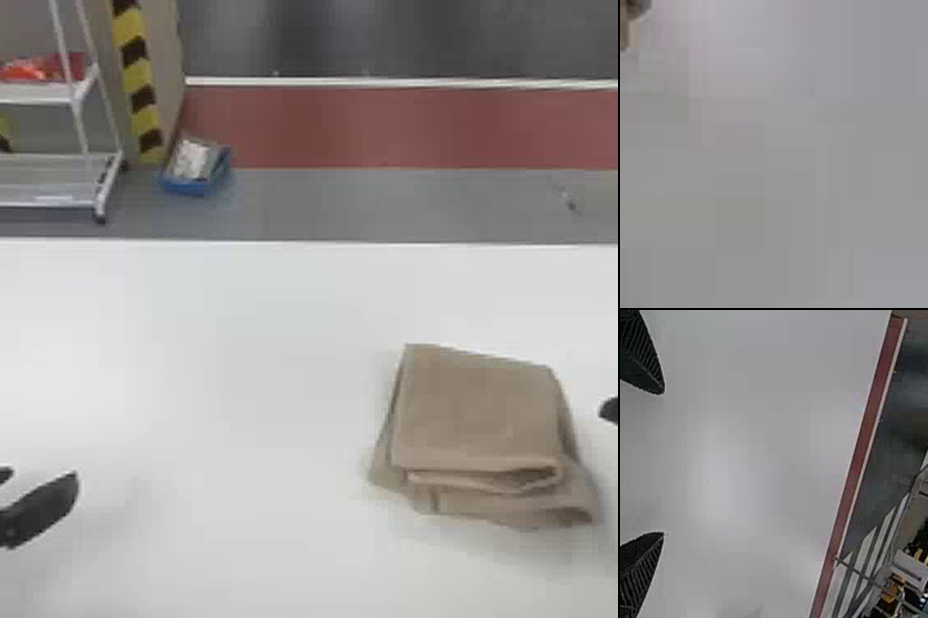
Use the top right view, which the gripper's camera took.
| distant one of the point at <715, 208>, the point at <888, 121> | The point at <888, 121> |
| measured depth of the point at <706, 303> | 26.2 cm |
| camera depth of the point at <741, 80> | 31.8 cm |
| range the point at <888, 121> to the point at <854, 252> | 7.9 cm |
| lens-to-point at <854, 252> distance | 30.5 cm |
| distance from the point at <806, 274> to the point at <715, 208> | 4.6 cm |
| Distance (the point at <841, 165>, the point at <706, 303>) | 9.8 cm |
